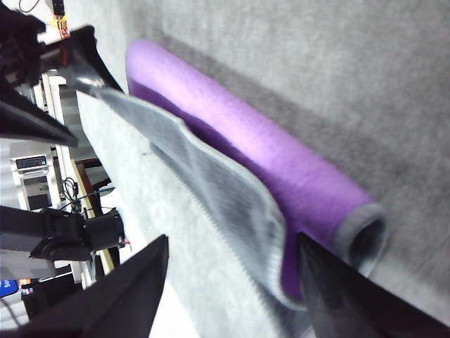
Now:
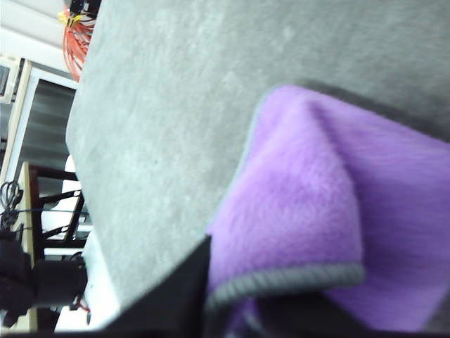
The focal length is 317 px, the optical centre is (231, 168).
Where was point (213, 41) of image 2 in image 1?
[121, 25]
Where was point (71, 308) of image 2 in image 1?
[121, 246]
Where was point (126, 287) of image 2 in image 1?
[138, 216]
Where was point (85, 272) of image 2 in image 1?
[120, 220]
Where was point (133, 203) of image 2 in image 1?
[124, 160]
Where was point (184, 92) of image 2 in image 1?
[121, 69]
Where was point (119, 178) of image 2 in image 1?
[114, 146]
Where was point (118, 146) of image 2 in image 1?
[107, 123]
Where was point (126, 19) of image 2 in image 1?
[81, 18]
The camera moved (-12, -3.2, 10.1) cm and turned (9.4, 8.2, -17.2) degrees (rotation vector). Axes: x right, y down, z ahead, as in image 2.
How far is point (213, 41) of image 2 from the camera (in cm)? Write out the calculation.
Match in image 1: (121, 25)
Lens distortion: small
Corrected for the turn = (121, 25) rotated by (-9.4, -8.2, 17.2) degrees = (117, 46)
Disparity in x = 117 - 213 = -96 px
Pixels from centre = 117 - 231 = -114 px
Depth = (focal length · move right - pixels from centre · move ahead) / disparity = (317 · (-12) - (-114) · 10.1) / (-96) = (-3804 - (-1151.4)) / (-96) = -2652.6 / (-96) = 27.6 cm
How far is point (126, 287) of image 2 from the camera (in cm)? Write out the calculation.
Match in image 1: (138, 216)
Lens distortion: small
Corrected for the turn = (138, 216) rotated by (-9.4, -8.2, 17.2) degrees = (63, 235)
Disparity in x = 63 - 126 = -63 px
Pixels from centre = 63 - 231 = -168 px
Depth = (focal length · move right - pixels from centre · move ahead) / disparity = (317 · (-12) - (-168) · 10.1) / (-63) = (-3804 - (-1696.8)) / (-63) = -2107.2 / (-63) = 33.4 cm
